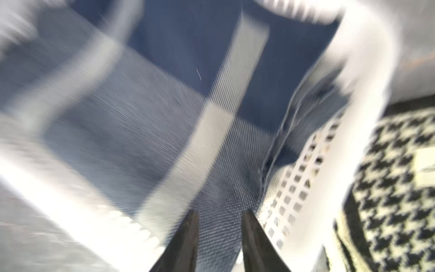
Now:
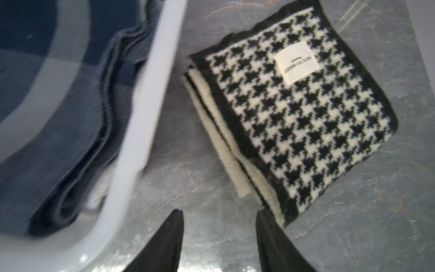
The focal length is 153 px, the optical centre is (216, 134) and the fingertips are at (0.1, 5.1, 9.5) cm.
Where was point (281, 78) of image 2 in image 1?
[412, 176]
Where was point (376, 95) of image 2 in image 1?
out of view
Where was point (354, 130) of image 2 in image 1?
out of view
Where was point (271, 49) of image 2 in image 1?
[412, 141]
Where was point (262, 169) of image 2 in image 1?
[370, 264]
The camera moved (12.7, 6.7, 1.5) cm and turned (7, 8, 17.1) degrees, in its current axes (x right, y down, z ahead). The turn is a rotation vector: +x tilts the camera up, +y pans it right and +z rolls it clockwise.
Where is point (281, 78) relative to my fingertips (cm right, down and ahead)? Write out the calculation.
Match in image 1: (412, 176)
Lens distortion: small
With the camera's turn undone = (412, 176) rotated by (-7, -8, -17.1) degrees = (372, 139)
Disparity in x = 372 - 281 = 91 px
Pixels from centre = 372 - 216 = 156 px
Depth = (focal length * move right - pixels from centre * move ahead) / disparity = (153 * 12.7 - 156 * 1.5) / 91 = (1943.1 - 234) / 91 = 1709.1 / 91 = 18.8 cm
Right of the camera: about 8.0 cm
Down from the camera: about -6.4 cm
Offset = (right, down, depth) - fingertips = (8.0, -6.4, 18.8) - (0.1, 5.1, 9.5) = (7.9, -11.5, 9.3) cm
Between the fingers? no
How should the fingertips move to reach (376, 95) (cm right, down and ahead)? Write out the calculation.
Match in image 1: out of view, so can't triangulate
Depth by eye: about 18.5 cm
Right of the camera: about 19.5 cm
Down from the camera: about -4.4 cm
Offset = (right, down, depth) - fingertips = (19.5, -4.4, 18.5) - (0.1, 5.1, 9.5) = (19.4, -9.5, 9.0) cm
Between the fingers? no
